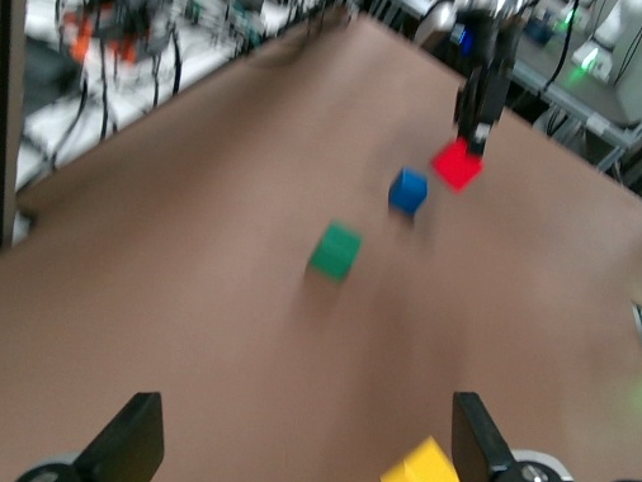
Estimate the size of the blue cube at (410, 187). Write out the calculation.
Actual size ≈ 6.8 cm
Edge pixels: (398, 209), (418, 174)
Size in pixels = √((418 - 398)² + (209 - 174)²) = 40 px
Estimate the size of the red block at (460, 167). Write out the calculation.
Actual size ≈ 5.5 cm
Edge pixels: (442, 150), (473, 180)
Size in pixels = √((473 - 442)² + (180 - 150)²) = 43 px
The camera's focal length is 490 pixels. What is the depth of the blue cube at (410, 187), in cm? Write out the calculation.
Depth = focal length · actual size / size in pixels = 490 · 6.8 / 40 = 83.3 cm
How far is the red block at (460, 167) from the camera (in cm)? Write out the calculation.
Depth = focal length · actual size / size in pixels = 490 · 5.5 / 43 = 62.7 cm
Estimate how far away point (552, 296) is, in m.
0.875
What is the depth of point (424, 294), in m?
0.720
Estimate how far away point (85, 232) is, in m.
0.537
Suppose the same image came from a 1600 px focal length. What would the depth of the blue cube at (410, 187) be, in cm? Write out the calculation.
Depth = focal length · actual size / size in pixels = 1600 · 6.8 / 40 = 272.0 cm
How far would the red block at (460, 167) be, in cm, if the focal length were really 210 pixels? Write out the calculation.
Depth = focal length · actual size / size in pixels = 210 · 5.5 / 43 = 26.9 cm
